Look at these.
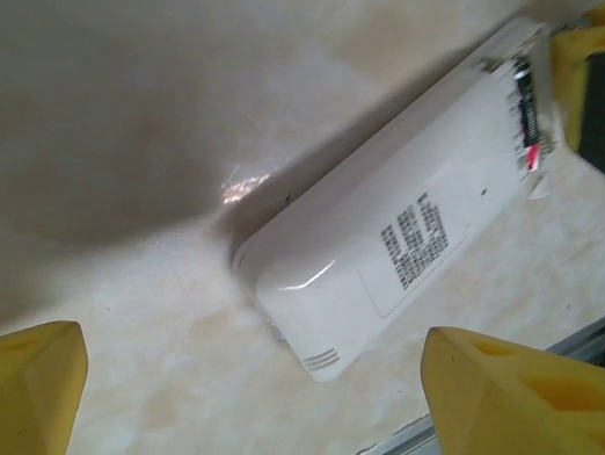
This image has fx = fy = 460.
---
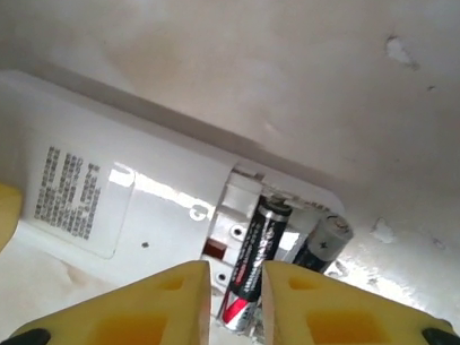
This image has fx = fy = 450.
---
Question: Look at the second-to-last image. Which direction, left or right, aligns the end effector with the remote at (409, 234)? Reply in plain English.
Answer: I'd say right.

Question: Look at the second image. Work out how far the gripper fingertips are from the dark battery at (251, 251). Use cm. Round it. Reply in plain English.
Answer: About 3 centimetres.

